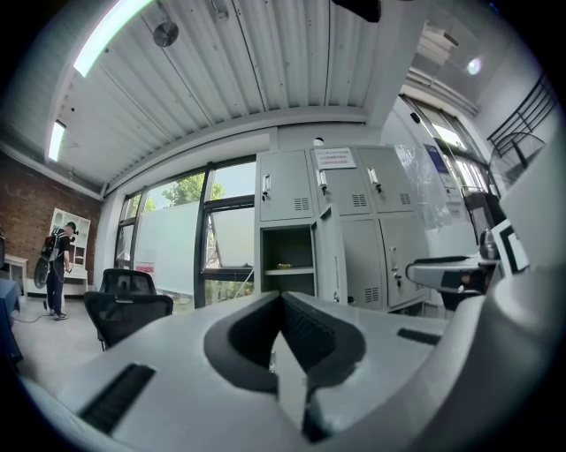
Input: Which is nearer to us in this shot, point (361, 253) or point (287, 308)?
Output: point (287, 308)
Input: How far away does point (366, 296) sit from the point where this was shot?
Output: 19.4 inches
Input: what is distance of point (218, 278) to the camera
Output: 51.8 inches
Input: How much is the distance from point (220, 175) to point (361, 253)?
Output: 75.3 inches
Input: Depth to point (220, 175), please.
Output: 68.4 inches
